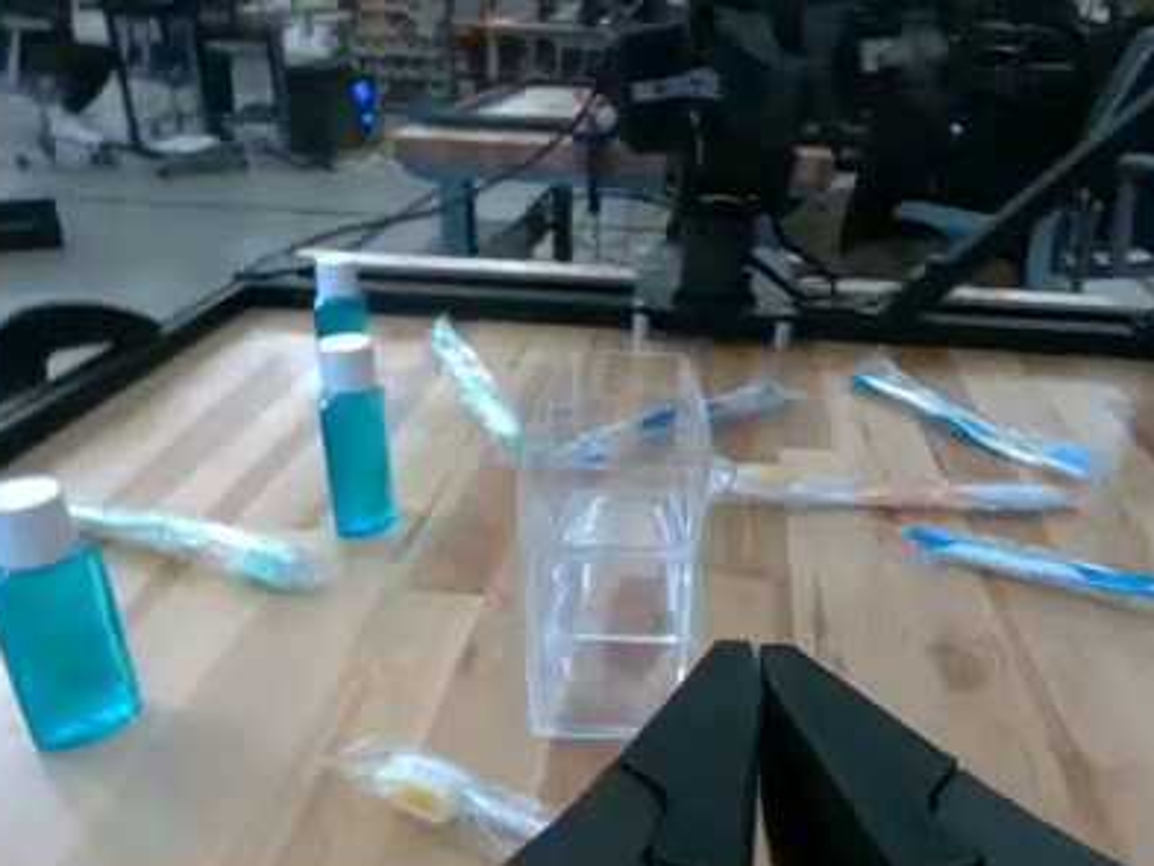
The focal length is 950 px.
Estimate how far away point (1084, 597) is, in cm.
42.6
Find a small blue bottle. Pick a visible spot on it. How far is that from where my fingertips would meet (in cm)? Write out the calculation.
Where the fingertips would meet: pixel (761, 702), depth: about 11.0 cm
Small blue bottle: pixel (51, 603), depth: about 29.9 cm
Forward = object depth - fingertip depth = 29.9 - 11.0 = 18.9 cm
Right of the fingertips: about -20.7 cm
Down from the fingertips: about 0.2 cm
Total distance = sqrt(forward^2 + right^2 + down^2) = sqrt(18.9^2 + (-20.7)^2 + 0.2^2) = 28.0 cm
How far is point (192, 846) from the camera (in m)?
0.28
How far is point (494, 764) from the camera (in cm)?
32.1
